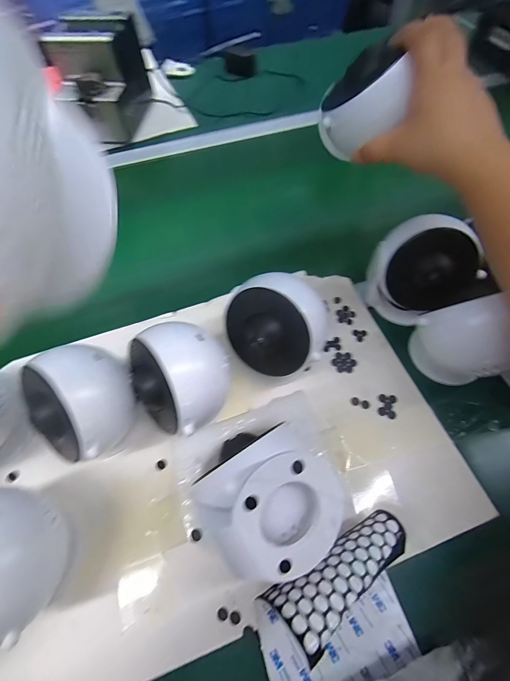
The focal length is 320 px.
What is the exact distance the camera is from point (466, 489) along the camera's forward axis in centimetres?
32.7

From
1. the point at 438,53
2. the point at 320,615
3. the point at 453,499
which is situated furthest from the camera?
the point at 453,499

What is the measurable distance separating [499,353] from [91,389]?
0.366m

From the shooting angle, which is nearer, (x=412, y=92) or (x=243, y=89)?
(x=412, y=92)

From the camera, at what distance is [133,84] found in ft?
2.046

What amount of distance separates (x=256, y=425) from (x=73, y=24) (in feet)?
2.575

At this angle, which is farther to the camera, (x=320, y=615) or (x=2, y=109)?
(x=320, y=615)

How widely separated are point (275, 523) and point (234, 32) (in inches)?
46.59

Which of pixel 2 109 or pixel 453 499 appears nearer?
pixel 2 109

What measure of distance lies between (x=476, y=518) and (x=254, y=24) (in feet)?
3.964

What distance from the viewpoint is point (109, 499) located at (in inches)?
13.18

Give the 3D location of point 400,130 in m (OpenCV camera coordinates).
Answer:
(0.127, -0.184, 0.284)

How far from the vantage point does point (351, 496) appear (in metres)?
0.330

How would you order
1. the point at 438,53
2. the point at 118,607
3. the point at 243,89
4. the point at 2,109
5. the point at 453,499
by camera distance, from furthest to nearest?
the point at 243,89 → the point at 453,499 → the point at 118,607 → the point at 438,53 → the point at 2,109

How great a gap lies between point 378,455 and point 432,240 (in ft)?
0.781

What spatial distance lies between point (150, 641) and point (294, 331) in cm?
30.0

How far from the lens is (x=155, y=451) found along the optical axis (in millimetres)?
354

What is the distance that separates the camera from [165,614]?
0.290 m

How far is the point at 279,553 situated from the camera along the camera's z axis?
225 mm

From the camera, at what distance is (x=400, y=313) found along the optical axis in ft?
1.351

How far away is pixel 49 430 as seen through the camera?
29.2 cm

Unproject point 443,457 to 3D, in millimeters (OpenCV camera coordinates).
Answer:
(199, 124, 344)

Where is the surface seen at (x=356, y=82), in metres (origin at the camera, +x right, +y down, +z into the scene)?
(0.094, -0.238, 0.300)
